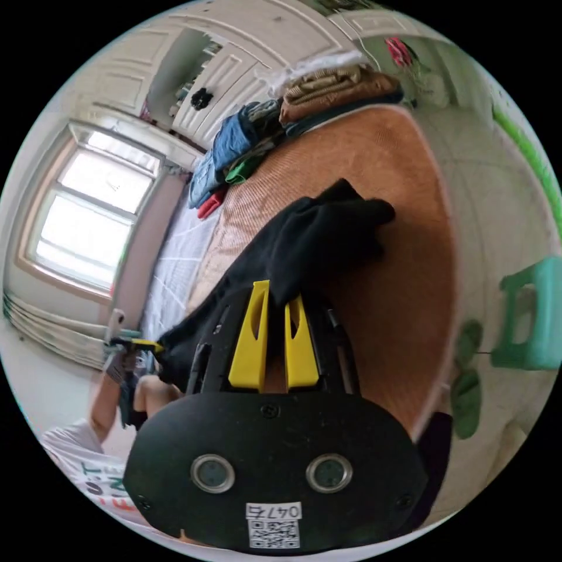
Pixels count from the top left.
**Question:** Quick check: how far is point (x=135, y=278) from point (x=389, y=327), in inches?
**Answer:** 84.8 in

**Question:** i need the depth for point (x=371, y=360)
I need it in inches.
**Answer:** 6.3 in

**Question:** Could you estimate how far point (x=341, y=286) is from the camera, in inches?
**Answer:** 8.3 in

